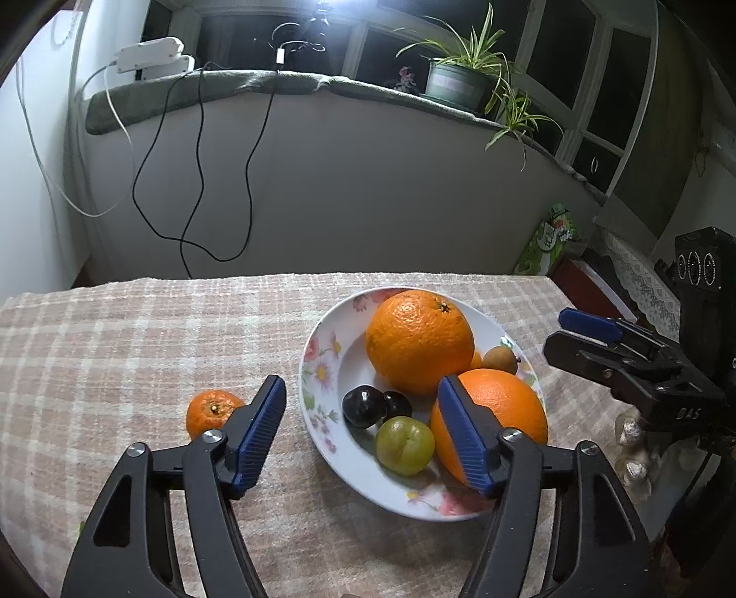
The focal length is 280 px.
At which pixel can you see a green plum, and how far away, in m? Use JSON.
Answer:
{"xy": [405, 444], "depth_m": 0.132}

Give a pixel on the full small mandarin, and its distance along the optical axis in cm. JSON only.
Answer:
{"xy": [209, 412], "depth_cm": 12.4}

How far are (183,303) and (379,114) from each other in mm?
436

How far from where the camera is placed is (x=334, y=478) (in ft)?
0.469

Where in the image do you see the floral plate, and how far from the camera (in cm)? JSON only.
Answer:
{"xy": [322, 368], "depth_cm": 16.8}

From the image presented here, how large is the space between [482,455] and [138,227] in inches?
22.72

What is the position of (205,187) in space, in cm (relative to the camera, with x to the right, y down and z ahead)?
(-26.5, -19.9, 39.6)

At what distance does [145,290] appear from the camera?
0.669 feet

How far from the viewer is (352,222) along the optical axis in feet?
1.856

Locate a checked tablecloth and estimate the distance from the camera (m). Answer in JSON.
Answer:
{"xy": [138, 331], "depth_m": 0.174}

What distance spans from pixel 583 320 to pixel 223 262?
57.8 centimetres

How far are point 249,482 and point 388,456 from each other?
87 mm

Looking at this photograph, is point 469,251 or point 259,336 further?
point 469,251

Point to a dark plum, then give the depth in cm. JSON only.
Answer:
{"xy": [364, 407], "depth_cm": 14.9}

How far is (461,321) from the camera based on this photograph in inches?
6.86

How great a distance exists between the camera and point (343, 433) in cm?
14.5

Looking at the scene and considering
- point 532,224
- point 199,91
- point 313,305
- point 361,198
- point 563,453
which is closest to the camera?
point 563,453

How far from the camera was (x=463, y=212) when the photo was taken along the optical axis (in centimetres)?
63.2

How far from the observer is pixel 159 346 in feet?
0.569

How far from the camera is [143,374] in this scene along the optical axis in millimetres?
153

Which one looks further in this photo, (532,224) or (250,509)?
(532,224)

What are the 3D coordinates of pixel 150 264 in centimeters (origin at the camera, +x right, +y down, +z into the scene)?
(-42.1, -8.2, 44.1)
